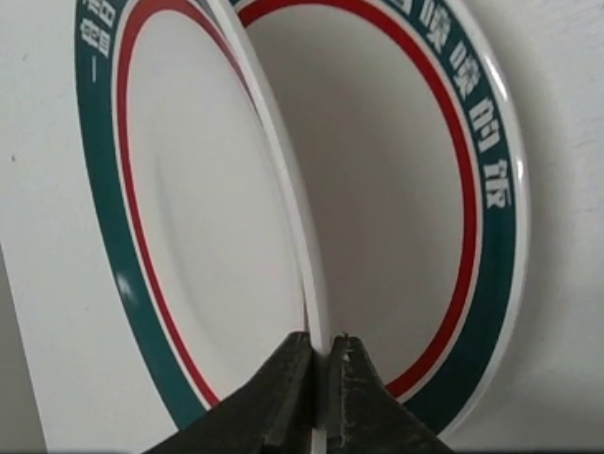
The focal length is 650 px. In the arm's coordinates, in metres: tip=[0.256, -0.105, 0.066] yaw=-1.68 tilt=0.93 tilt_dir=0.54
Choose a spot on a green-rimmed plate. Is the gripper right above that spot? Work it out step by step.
Green-rimmed plate: pixel (220, 190)
Where the gripper would land: (440, 309)
Gap right in the picture ≈ -0.077 m
Gap up in the picture ≈ 0.033 m
Picture right, in the arm's axes = (cos(yaw), sin(yaw)) = (cos(-1.68), sin(-1.68)) = (-0.109, -0.994)
Picture up, in the arm's axes = (-sin(yaw), cos(yaw)) = (0.994, -0.109)
Move = gap right * picture right + gap up * picture up = -0.077 * (-0.109, -0.994) + 0.033 * (0.994, -0.109) = (0.041, 0.073) m
Target = tip + move = (0.256, -0.105) + (0.041, 0.073) = (0.297, -0.032) m
Length of the move = sqrt(0.041^2 + 0.073^2) = 0.084 m
Lined up (within 0.02 m)? 0.084 >= 0.02, so no
